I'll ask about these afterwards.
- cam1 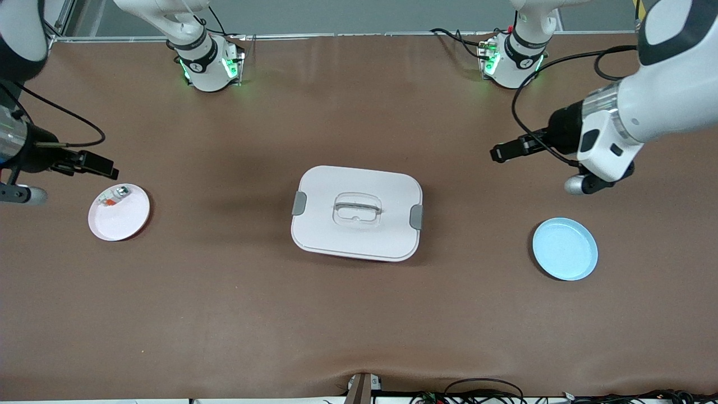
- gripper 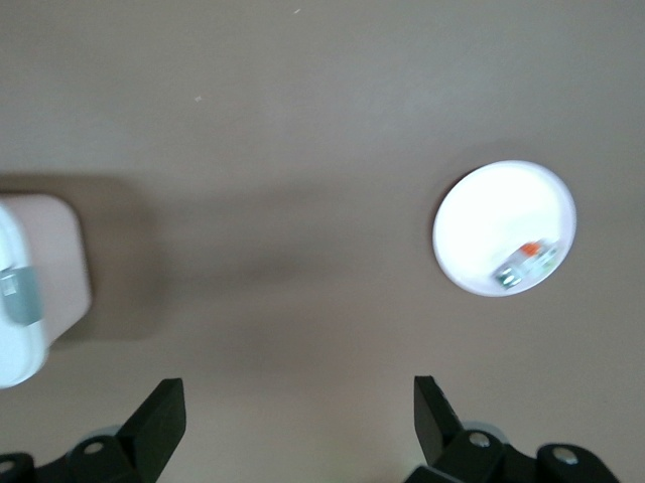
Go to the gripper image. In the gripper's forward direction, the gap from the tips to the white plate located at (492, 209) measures 14.6 in.
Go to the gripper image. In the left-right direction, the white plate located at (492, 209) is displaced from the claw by 9.5 in to the right.
